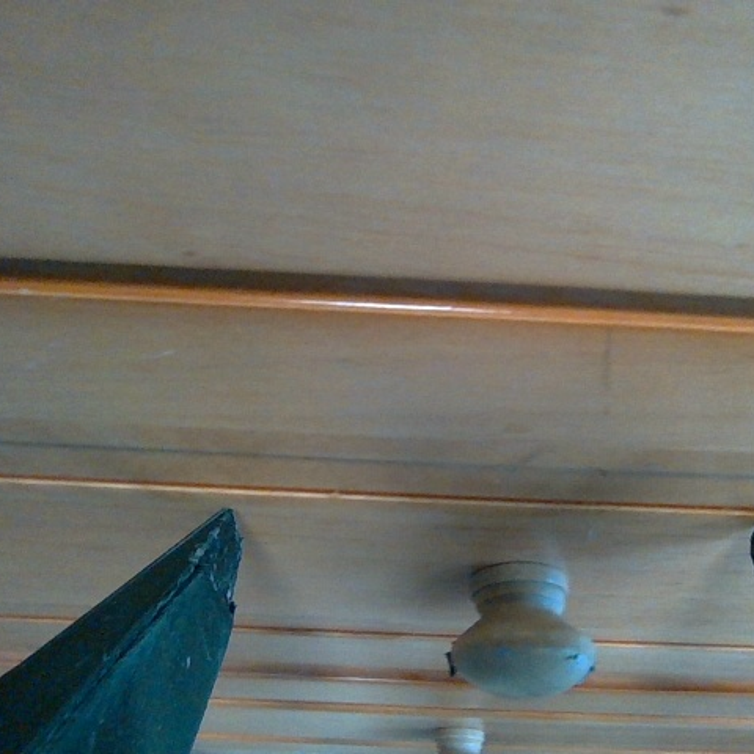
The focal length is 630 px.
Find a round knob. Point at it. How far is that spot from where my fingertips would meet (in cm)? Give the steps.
Where the fingertips would meet: pixel (480, 525), depth ~ 10.0 cm
Round knob: pixel (520, 638), depth ~ 10.5 cm
Ahead = object depth - fingertip depth = 10.5 - 10.0 = 0.5 cm
Right of the fingertips ~ 0.7 cm
Down from the fingertips ~ 2.0 cm
Total distance = sqrt(ahead**2 + right**2 + down**2) = sqrt(0.5**2 + 0.7**2 + 2.0**2) = 2.2 cm
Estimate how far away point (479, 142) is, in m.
0.056
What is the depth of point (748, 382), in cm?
7.7
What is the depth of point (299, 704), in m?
0.206
